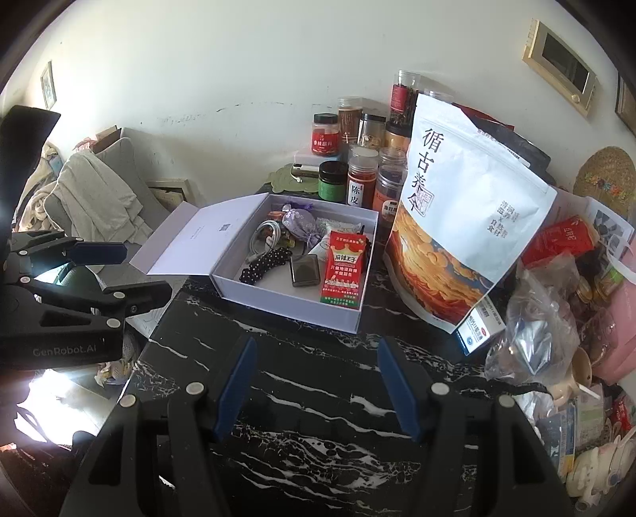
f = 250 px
<question>the depth at the spot at <332, 85>? Report lengths in millimetres. Answer in JSON.</question>
<answer>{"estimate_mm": 463}</answer>
<question>what is distance between the spot at <332, 85> and the spot at <141, 370>
Report lengths in millimetres. Answer in JSON.</question>
<answer>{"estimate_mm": 709}</answer>
<question>For my depth test, please say which of the spot at <368, 123> and the spot at <227, 105> is the farther object. Answer in JSON.</question>
<answer>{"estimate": "spot at <227, 105>"}</answer>
